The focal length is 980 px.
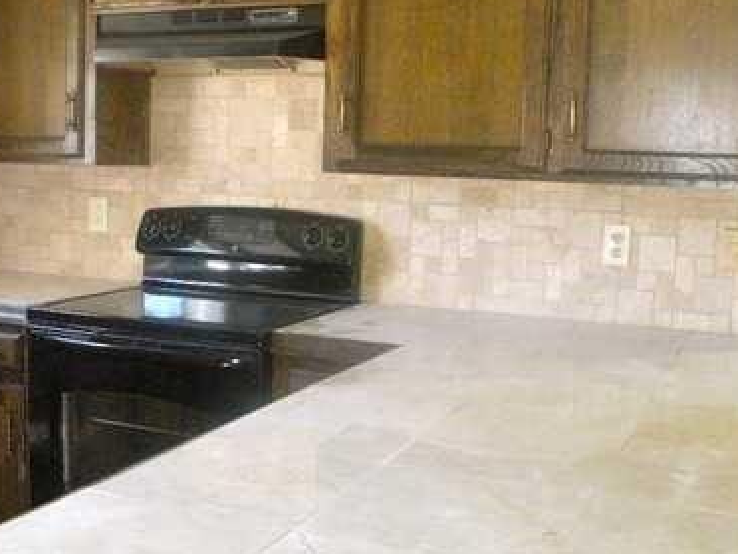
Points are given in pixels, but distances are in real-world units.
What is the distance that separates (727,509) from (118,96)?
2320 mm

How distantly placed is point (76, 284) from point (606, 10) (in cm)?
180

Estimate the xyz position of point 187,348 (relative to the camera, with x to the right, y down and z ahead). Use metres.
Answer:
(-0.46, 0.18, 2.48)

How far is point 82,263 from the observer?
3.33m

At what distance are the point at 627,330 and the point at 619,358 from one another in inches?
14.4

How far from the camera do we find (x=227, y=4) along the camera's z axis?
2.74 meters

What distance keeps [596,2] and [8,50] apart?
6.00 feet

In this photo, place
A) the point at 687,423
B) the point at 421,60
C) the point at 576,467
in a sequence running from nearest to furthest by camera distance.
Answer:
the point at 576,467, the point at 687,423, the point at 421,60

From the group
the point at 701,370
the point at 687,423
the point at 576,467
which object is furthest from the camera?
the point at 701,370

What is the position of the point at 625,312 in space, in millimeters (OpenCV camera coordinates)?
(694, 97, 2697)

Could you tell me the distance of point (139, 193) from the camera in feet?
10.6

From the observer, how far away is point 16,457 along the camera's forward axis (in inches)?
111

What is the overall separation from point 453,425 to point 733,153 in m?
1.13

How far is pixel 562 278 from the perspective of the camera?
275 cm

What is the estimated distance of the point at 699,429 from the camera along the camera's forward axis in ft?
5.55

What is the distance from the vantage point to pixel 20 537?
3.64 feet

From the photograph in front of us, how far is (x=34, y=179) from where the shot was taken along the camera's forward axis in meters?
3.38

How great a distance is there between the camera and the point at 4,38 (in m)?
3.09

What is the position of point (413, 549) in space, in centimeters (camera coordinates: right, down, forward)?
(5, 31, 113)

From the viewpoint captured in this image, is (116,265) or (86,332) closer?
(86,332)

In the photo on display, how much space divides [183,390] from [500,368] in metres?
0.84

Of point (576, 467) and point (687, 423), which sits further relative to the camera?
point (687, 423)

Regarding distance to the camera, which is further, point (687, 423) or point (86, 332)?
point (86, 332)
